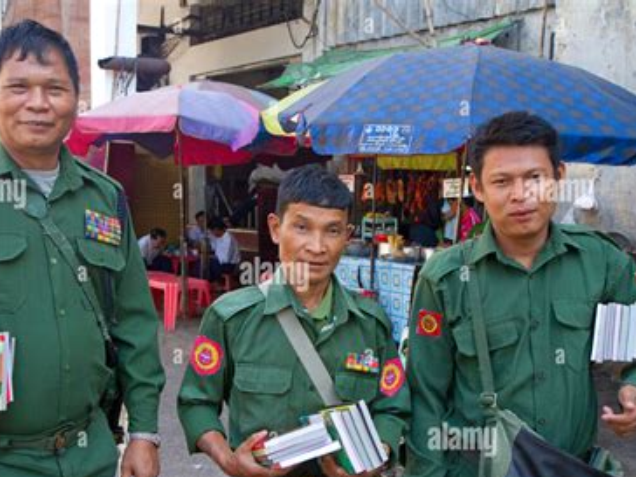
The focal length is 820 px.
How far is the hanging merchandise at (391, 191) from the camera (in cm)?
1080.1
